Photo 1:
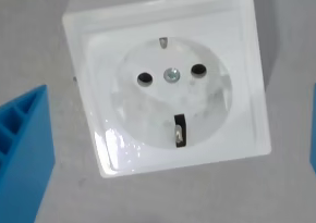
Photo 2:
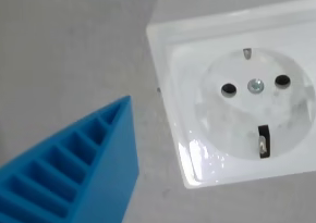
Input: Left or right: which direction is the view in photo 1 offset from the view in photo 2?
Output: right
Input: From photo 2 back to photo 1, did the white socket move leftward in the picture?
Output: yes
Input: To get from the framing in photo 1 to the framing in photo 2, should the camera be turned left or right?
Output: left
